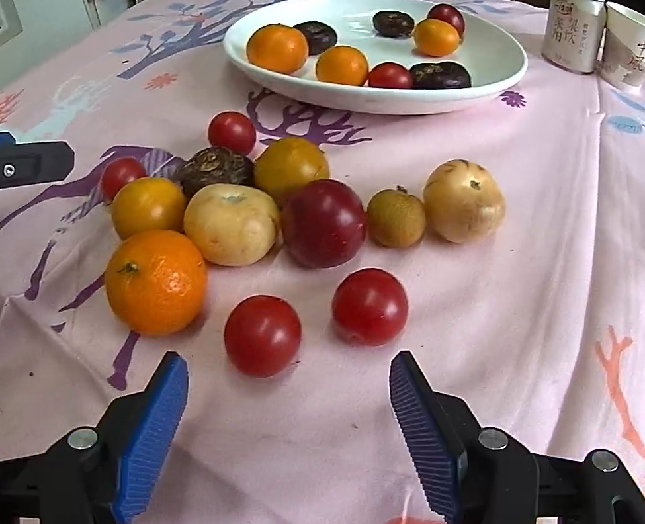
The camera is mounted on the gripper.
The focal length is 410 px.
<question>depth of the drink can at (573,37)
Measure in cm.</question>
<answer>30.9 centimeters</answer>
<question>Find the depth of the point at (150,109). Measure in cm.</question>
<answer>28.9 centimeters</answer>
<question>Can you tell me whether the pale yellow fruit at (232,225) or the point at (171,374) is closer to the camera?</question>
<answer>the point at (171,374)</answer>
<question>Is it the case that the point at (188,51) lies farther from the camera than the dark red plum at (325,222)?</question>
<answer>yes</answer>
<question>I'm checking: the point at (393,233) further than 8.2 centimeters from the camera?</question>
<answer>yes</answer>
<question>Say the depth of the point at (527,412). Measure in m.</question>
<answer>0.137 meters</answer>
